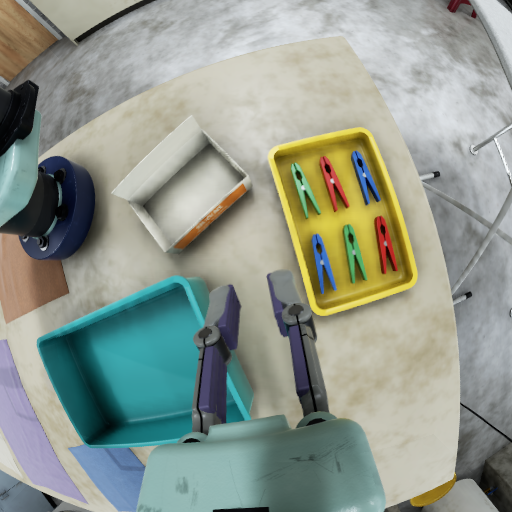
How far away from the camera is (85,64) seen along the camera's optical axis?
1335 mm

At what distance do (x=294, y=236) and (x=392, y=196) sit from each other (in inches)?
5.14

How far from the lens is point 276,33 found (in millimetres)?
1172

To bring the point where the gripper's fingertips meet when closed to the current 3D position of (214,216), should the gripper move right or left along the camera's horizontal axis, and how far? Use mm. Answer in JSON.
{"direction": "left", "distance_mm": 50}

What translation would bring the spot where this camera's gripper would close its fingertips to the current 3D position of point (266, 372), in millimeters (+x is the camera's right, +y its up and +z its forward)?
(14, -125, 189)

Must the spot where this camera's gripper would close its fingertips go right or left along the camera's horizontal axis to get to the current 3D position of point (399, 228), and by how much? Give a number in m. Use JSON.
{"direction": "right", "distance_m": 0.173}

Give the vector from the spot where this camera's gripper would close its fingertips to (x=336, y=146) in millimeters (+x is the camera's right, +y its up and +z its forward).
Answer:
(105, 167, 184)

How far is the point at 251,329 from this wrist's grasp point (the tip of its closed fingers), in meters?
0.20

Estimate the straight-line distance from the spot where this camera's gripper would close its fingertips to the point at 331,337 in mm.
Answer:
219

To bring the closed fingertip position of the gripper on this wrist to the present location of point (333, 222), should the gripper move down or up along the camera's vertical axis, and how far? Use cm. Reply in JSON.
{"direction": "up", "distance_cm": 6.6}

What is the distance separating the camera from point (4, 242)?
15.02 inches

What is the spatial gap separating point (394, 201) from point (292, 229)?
0.13m

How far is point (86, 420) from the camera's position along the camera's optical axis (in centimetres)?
30.1

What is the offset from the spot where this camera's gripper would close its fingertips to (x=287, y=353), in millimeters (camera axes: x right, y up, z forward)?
(41, -97, 187)

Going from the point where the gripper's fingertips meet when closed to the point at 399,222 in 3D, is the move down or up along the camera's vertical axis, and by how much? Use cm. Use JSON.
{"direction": "up", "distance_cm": 6.5}

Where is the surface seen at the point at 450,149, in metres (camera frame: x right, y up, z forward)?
(1.031, 0.564, 1.049)

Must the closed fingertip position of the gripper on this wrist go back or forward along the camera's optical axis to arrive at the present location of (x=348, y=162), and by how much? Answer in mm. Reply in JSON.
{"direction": "forward", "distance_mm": 182}

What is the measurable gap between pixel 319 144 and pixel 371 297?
197 mm

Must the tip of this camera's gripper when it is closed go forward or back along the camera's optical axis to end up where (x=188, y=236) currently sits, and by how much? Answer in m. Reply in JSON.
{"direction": "forward", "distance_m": 0.179}

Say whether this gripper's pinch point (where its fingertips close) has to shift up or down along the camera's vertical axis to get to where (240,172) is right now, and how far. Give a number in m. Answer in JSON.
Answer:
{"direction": "up", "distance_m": 0.128}
